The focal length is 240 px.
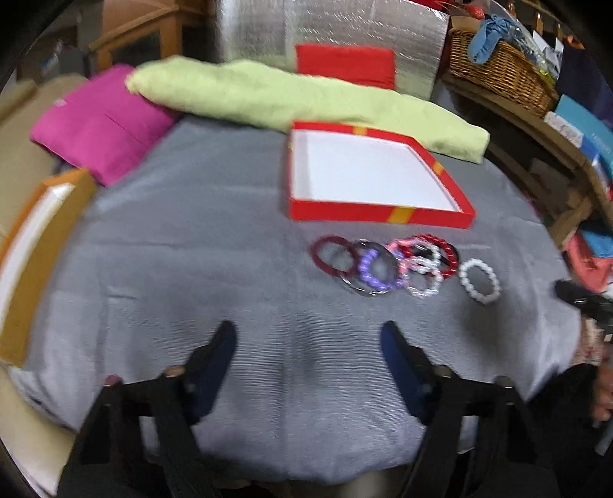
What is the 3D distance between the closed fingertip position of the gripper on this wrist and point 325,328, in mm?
75

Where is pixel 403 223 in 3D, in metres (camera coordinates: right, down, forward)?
(0.129, -0.052, 0.289)

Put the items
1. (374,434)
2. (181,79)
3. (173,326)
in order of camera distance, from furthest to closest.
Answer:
(181,79), (173,326), (374,434)

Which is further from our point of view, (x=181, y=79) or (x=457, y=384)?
(x=181, y=79)

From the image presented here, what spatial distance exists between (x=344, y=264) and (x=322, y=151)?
252mm

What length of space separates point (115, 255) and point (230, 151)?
26.5cm

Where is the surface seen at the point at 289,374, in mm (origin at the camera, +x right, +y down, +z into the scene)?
(-14, 90, 173)

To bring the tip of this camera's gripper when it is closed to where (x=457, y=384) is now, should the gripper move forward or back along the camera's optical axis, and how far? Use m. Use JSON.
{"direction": "back", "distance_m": 0.069}

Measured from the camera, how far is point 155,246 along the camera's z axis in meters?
0.23

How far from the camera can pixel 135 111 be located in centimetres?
32.5

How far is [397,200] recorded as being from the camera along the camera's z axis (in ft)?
1.05

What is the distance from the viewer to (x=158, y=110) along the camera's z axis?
366 mm

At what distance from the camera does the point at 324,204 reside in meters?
0.26

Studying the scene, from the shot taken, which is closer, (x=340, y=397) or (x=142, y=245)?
(x=340, y=397)

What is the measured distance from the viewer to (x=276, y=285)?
0.22m

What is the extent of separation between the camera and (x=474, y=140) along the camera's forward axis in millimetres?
441

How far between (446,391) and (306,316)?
0.15 meters

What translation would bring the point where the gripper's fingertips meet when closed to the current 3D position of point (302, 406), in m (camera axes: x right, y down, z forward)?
(-0.003, 0.076, 0.027)

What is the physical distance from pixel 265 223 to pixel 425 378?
0.24 metres

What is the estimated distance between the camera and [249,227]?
26.4cm

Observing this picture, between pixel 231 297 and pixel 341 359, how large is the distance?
4.42 inches

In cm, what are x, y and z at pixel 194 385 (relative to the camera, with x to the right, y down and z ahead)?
(-3.7, 4.1, 6.5)

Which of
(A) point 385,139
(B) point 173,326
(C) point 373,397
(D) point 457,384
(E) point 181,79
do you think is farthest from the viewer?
(A) point 385,139

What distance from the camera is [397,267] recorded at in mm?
246

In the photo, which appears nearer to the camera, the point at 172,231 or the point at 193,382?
the point at 193,382

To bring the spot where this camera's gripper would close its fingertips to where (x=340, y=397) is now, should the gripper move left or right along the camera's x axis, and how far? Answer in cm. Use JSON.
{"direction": "right", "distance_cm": 2.8}

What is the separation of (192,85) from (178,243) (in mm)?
357
